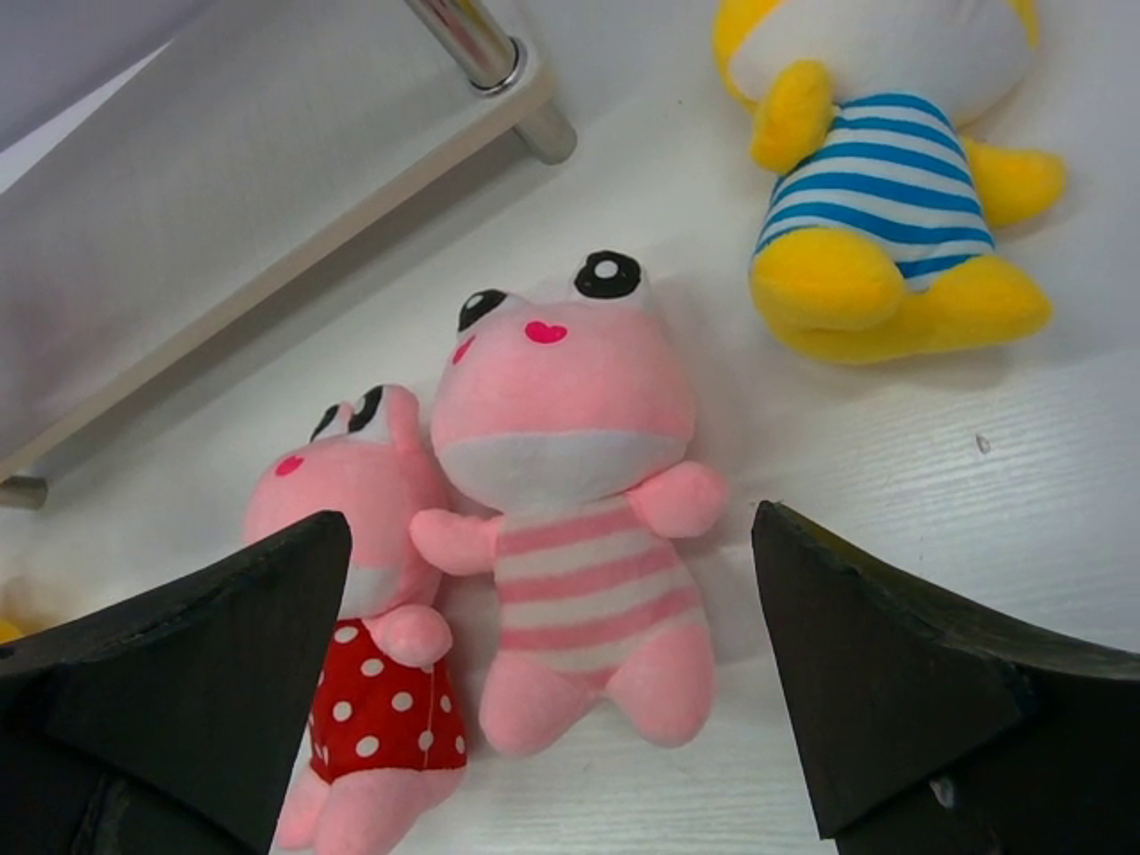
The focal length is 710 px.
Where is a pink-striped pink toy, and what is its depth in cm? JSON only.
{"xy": [563, 417], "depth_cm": 25.1}
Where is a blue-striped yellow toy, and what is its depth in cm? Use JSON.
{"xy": [877, 266], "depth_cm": 22.2}
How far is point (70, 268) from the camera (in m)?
0.436
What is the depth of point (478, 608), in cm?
34.6
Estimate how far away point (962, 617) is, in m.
0.085
